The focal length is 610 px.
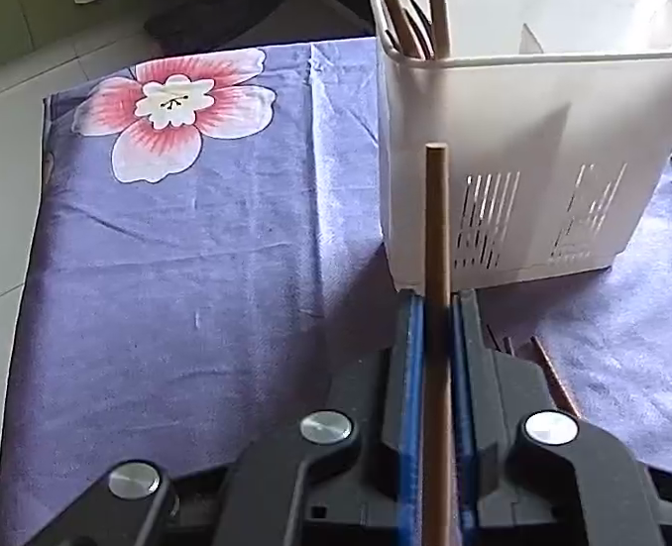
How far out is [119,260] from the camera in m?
0.358

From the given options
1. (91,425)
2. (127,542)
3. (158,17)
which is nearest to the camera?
(127,542)

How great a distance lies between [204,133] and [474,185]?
0.771 feet

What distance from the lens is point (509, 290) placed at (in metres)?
0.329

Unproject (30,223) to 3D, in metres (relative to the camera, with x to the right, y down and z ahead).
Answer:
(-0.747, -0.088, 1.350)

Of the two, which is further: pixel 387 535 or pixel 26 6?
pixel 26 6

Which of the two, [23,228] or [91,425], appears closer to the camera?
[91,425]

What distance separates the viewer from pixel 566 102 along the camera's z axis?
0.220 m

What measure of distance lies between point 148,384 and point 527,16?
0.263 m

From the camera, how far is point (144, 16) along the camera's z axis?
175.7cm

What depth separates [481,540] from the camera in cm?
7.1

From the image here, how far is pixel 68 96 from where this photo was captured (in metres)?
0.479

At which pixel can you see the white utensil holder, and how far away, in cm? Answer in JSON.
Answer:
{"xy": [542, 146], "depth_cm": 23.9}

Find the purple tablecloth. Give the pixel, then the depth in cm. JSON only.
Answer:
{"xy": [199, 245], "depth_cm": 36.2}

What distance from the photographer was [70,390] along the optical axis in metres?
0.308

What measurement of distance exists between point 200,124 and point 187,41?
1.470m

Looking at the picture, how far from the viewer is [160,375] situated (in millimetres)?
312

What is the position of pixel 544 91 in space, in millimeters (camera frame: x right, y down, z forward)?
(78, -68, 213)

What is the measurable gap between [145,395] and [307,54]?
304 mm
